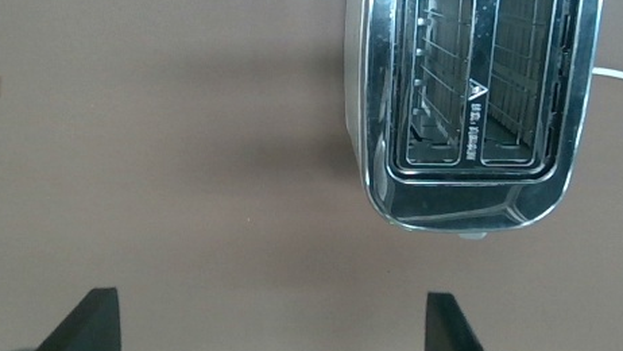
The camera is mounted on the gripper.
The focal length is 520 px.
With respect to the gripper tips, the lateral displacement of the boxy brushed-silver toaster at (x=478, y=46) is 0.121 m to the right.
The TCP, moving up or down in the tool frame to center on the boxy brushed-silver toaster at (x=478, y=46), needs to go 0.083 m up.
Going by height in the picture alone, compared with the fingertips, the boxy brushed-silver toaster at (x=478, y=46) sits higher.
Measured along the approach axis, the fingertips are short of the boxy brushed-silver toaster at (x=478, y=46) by 0.188 m.
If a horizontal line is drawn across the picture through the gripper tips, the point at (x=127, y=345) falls below it.
